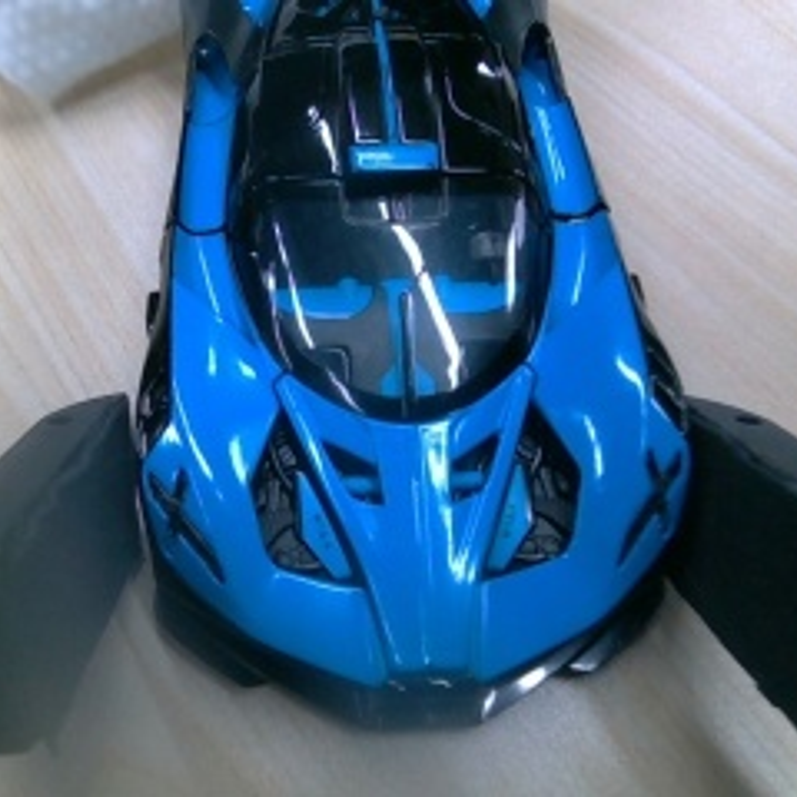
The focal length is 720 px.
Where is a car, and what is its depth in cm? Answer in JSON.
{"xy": [413, 473], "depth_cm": 7.5}
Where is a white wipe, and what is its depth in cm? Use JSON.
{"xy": [48, 41], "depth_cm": 14.9}
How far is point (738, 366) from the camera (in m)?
0.119
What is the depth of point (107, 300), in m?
0.128
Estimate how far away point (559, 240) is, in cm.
8.5
